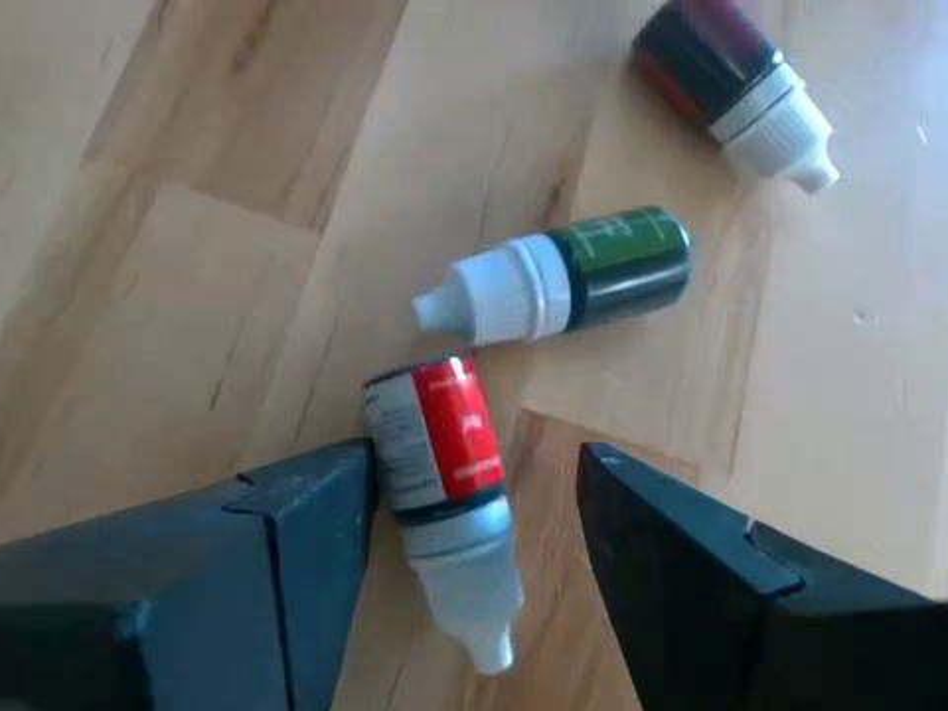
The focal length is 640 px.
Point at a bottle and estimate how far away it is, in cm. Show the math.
Position in the image: (571, 277)
Endpoints: (418, 314), (690, 247)
Size in pixels = √((690 - 418)² + (314 - 247)²) = 280 px
Actual size ≈ 4.4 cm
Depth = focal length · actual size / size in pixels = 640 · 4.4 / 280 = 10.1 cm
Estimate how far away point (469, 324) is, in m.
0.098
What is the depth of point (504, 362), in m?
0.107
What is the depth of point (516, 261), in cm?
9.4
